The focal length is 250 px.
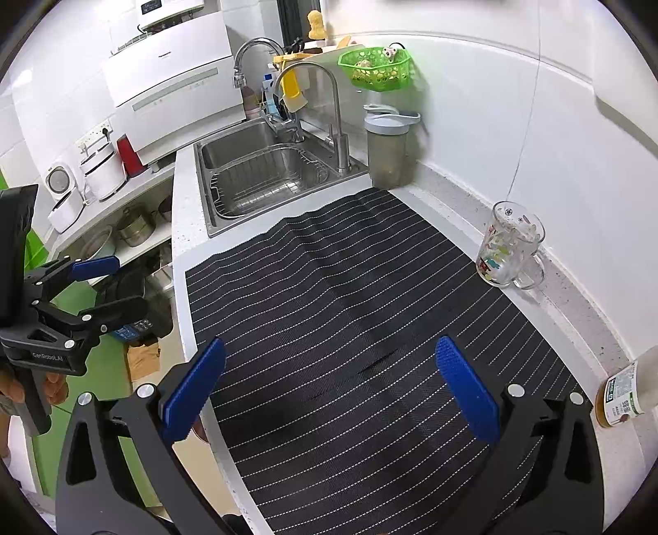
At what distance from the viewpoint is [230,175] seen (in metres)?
0.725

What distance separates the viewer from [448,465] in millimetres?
194

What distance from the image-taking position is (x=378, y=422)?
0.798ft

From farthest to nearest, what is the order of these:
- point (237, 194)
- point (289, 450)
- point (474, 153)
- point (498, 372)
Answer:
point (237, 194), point (474, 153), point (498, 372), point (289, 450)

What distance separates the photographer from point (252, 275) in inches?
15.82

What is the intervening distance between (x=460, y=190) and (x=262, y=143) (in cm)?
94.2

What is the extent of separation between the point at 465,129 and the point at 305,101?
37.0cm

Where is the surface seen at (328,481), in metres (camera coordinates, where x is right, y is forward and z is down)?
(-0.001, 0.203, 0.235)

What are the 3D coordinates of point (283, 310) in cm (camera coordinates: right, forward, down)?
(-6.5, 35.3, 6.3)

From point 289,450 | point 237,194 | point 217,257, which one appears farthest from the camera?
point 237,194

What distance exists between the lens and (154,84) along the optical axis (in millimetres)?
639

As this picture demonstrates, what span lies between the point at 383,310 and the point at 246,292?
20.8cm

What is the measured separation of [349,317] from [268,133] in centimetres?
99.7

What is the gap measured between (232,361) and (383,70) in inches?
20.14

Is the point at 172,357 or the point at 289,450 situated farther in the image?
the point at 172,357

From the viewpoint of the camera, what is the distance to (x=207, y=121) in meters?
0.901

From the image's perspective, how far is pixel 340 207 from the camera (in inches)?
19.16

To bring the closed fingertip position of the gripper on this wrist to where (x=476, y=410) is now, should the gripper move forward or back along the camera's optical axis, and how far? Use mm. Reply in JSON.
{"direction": "back", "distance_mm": 61}

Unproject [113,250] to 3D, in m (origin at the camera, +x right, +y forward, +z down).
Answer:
(-1.327, 1.138, -0.101)

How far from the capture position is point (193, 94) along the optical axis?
2.494 ft

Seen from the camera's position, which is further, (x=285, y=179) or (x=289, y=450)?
(x=285, y=179)

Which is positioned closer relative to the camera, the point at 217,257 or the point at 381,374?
the point at 381,374

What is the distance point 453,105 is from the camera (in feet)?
1.092

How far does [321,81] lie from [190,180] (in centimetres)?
51.7

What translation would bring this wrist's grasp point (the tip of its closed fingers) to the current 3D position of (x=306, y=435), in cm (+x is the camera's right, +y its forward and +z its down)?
(-2.6, 11.2, 15.6)

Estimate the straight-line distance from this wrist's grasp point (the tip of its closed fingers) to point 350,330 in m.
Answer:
0.199

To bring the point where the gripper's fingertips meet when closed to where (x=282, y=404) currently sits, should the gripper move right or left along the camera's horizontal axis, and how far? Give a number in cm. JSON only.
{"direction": "left", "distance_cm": 5.7}
